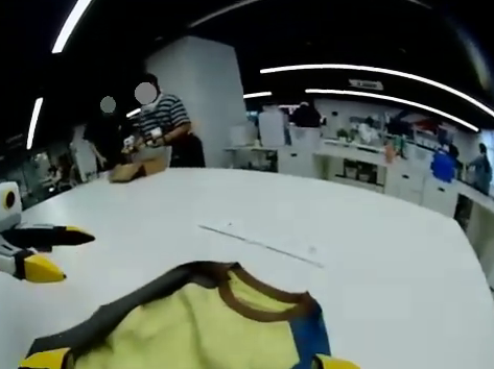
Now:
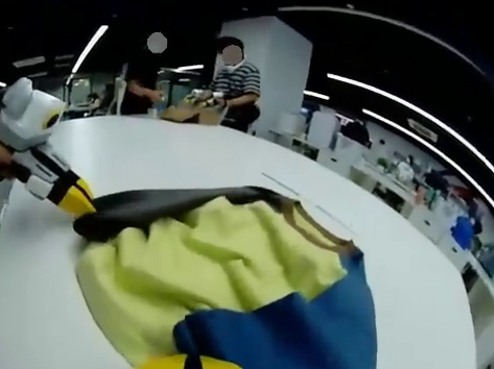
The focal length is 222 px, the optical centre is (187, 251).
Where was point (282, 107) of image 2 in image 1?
[228, 122]
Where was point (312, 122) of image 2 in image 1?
[260, 126]
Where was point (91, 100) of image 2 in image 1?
[52, 174]
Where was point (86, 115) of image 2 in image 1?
[51, 190]
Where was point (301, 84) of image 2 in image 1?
[238, 91]
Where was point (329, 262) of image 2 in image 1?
[257, 365]
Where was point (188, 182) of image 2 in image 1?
[121, 278]
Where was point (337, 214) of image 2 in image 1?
[296, 243]
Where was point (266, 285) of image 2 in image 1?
out of view
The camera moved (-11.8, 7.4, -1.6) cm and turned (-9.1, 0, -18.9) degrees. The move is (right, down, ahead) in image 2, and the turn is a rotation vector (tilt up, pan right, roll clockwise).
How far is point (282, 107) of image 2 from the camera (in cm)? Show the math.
In image 1: (228, 122)
Lens distortion: too large to triangulate
Estimated depth ~ 246.5 cm
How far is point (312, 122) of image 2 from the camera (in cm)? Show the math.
In image 1: (260, 126)
Lens distortion: too large to triangulate
Estimated depth ~ 191.8 cm
